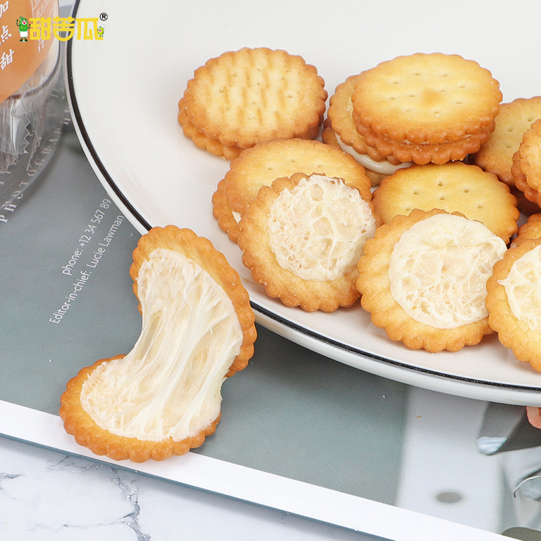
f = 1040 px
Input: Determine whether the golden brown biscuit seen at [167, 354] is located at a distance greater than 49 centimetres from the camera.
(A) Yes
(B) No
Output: (B) No
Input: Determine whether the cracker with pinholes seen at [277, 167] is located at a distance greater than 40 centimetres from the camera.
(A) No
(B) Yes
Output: (A) No
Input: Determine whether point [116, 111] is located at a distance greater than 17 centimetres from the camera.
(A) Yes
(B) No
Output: (A) Yes
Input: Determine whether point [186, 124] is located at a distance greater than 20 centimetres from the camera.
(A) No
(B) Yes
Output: (B) Yes
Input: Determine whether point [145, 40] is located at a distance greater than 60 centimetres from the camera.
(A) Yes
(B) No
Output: (B) No
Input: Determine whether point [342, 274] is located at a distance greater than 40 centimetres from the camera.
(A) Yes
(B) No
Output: (B) No
